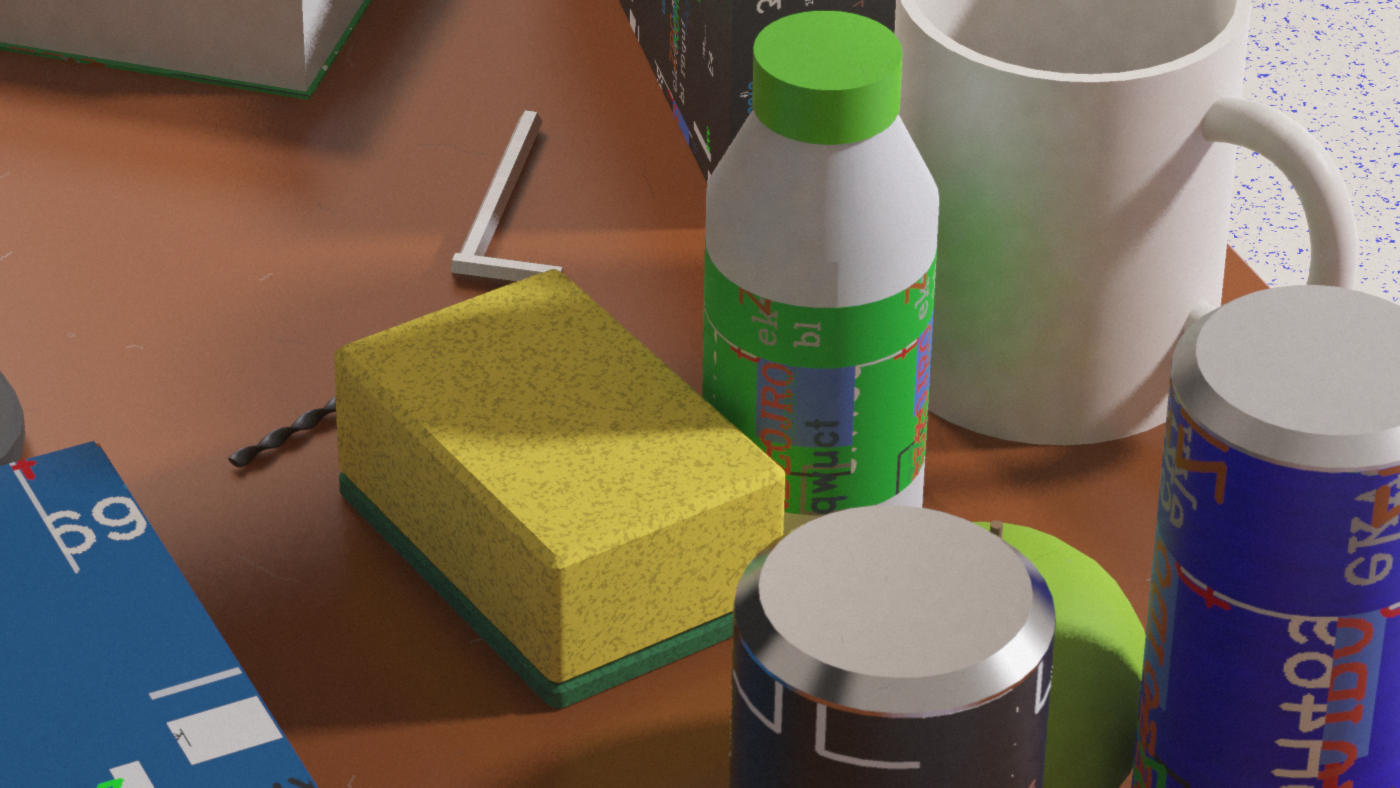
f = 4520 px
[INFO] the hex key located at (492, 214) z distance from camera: 105.7 cm
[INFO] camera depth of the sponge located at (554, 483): 91.8 cm
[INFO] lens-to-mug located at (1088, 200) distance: 95.8 cm
